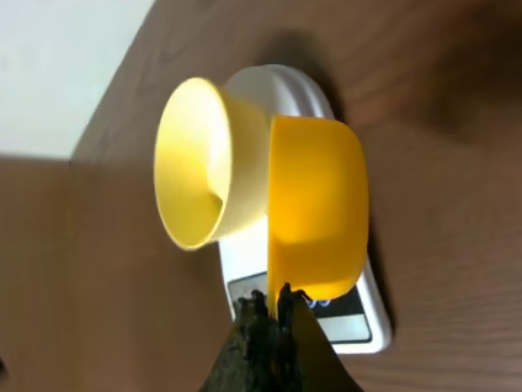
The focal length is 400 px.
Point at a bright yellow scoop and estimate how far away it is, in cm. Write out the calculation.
Pixel: (319, 208)
Opposite edges: (317, 299), (319, 119)
Apparent size = sqrt((319 - 317)**2 + (299 - 119)**2) = 180 px
Physical size ~ 5.4 cm
Distance from the camera = focal length * physical size / apparent size = 400 * 5.4 / 180 = 12.0 cm
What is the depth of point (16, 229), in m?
0.904
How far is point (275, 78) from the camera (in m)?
0.280
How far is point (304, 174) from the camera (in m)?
0.112
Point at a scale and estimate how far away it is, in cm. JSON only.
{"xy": [275, 85], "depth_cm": 27.9}
